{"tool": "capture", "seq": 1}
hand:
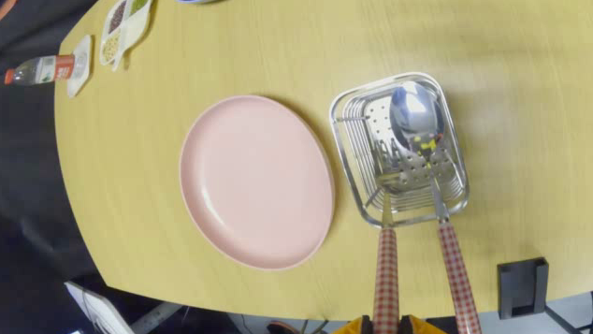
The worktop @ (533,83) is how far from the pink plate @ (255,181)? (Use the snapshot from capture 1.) approx 31.0 cm
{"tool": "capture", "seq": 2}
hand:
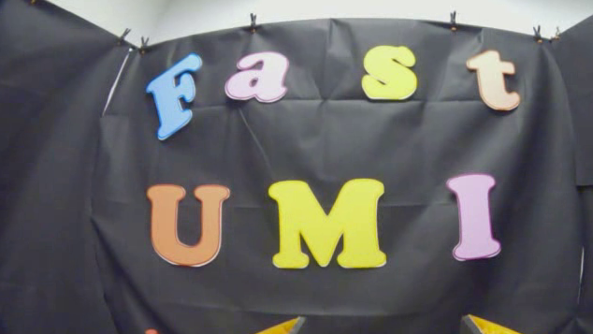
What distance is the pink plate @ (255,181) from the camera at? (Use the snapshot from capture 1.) Around 34.2 cm.
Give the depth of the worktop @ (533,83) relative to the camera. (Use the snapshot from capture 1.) That's 19.9 cm.
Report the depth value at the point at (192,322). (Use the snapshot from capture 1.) 135.5 cm from the camera.
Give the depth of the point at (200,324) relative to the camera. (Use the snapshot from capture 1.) Maybe 139.8 cm.
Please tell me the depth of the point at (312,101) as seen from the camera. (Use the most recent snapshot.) Somewhere near 96.7 cm.
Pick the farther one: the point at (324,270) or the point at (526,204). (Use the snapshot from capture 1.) The point at (324,270) is farther.
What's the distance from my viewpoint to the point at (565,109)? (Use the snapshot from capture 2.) 78.2 cm, roughly.
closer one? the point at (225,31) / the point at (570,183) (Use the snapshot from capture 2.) The point at (570,183) is the nearer one.
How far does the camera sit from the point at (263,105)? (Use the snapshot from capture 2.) Maybe 97.8 cm.
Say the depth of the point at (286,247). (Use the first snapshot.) Its depth is about 33.8 cm.
